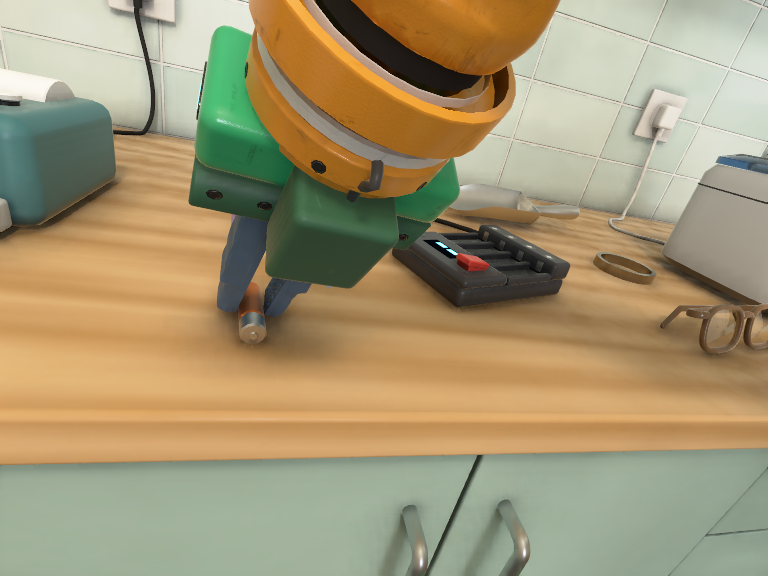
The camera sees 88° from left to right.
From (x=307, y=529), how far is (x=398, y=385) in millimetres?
119

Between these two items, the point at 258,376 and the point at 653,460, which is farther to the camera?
the point at 653,460

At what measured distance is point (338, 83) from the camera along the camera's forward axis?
0.260 ft

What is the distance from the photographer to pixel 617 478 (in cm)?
29.1

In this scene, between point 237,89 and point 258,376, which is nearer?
point 237,89

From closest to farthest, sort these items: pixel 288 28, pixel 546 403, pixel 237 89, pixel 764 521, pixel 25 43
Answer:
pixel 288 28, pixel 237 89, pixel 546 403, pixel 764 521, pixel 25 43

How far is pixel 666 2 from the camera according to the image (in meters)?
0.693

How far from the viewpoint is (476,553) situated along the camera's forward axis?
304mm

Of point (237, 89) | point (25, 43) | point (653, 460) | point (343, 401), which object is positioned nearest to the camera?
point (237, 89)

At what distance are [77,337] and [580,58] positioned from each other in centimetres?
83.7

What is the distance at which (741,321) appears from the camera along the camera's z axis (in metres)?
0.336

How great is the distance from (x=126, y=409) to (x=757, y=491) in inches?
19.23

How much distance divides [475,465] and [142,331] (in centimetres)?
21.1

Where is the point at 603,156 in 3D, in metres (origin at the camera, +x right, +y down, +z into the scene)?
(0.445, -0.267, 0.808)

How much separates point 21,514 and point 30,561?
0.132 feet

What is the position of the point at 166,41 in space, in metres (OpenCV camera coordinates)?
(-0.319, -0.362, 0.584)

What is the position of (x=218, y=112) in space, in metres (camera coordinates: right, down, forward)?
(-0.041, -0.043, 0.098)

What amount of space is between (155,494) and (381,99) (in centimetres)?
22.9

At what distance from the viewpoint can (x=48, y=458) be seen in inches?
6.42

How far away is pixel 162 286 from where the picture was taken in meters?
0.249

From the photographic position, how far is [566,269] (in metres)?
0.356

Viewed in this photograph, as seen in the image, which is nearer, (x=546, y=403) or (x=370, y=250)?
(x=370, y=250)

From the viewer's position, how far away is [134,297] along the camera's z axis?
0.233 metres
